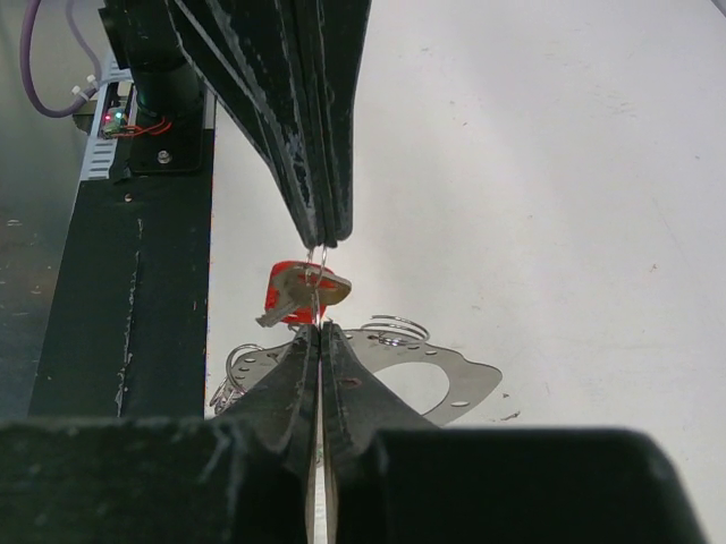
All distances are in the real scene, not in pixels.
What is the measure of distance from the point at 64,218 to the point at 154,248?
0.10m

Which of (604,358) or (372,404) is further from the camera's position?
(604,358)

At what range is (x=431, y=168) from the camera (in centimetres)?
50.9

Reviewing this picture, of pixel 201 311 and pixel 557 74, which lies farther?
pixel 557 74

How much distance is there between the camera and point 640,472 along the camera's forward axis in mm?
32

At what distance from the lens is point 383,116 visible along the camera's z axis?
543 mm

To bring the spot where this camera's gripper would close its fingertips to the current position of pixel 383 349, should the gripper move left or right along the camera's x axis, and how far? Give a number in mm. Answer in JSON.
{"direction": "right", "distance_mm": 29}

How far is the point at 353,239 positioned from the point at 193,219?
5.87 inches

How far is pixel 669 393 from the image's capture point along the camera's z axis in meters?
0.40

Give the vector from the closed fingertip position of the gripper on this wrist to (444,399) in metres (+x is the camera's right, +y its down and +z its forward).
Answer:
(0.075, 0.080, 0.234)

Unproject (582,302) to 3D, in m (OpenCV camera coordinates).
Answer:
(0.191, 0.026, 0.442)

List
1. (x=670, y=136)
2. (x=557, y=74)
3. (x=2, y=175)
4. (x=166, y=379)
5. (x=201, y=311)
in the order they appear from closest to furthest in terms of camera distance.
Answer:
1. (x=166, y=379)
2. (x=201, y=311)
3. (x=2, y=175)
4. (x=670, y=136)
5. (x=557, y=74)

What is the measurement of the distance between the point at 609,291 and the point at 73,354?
45.5cm

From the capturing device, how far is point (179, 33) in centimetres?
14.1

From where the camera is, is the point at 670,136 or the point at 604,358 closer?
the point at 604,358

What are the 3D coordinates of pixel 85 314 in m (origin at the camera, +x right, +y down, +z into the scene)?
(-0.227, 0.035, 0.382)

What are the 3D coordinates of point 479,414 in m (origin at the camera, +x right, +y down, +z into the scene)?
(0.087, 0.108, 0.378)

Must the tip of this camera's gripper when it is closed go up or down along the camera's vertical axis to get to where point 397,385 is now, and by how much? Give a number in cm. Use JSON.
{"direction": "down", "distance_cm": 6.9}

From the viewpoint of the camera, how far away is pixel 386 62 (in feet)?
1.94

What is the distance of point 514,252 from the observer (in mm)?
464

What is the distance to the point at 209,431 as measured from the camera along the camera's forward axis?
0.106ft

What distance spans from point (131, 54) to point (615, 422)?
504 mm

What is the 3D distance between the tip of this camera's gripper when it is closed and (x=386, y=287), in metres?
0.28

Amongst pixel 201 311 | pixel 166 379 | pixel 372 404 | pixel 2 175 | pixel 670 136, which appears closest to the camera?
pixel 372 404

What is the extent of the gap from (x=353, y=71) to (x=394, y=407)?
7.5 cm

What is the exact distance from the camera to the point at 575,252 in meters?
0.47

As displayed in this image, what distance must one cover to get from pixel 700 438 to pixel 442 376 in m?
0.19
